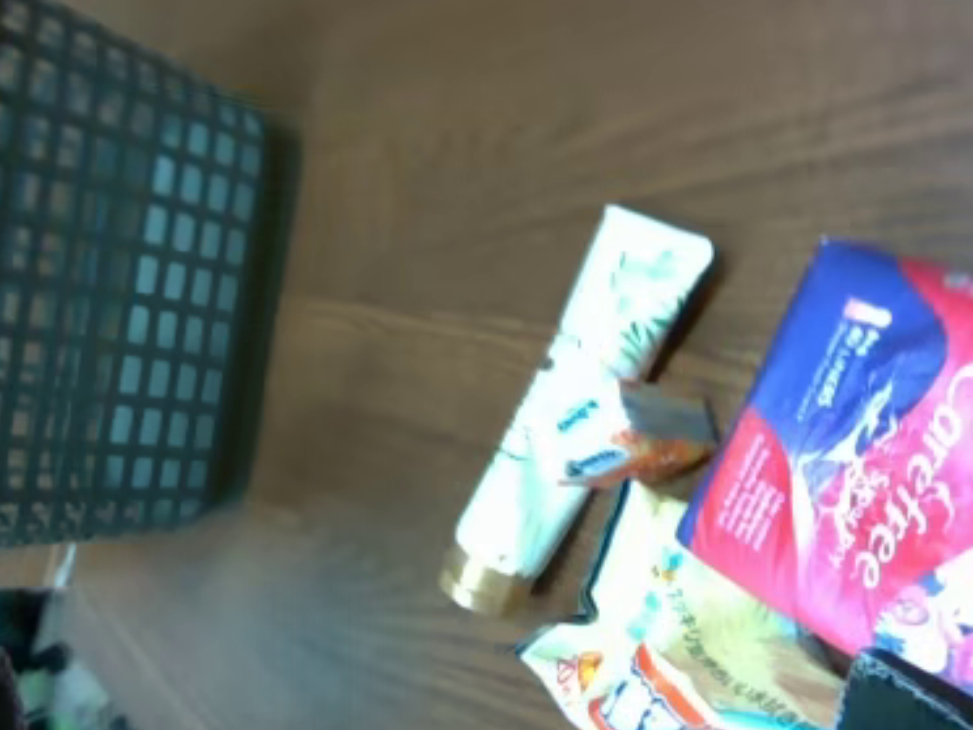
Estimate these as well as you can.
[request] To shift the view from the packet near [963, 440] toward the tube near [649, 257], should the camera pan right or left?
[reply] Left
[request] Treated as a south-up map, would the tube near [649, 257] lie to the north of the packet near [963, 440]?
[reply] No
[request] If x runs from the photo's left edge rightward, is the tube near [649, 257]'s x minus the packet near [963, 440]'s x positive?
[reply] No
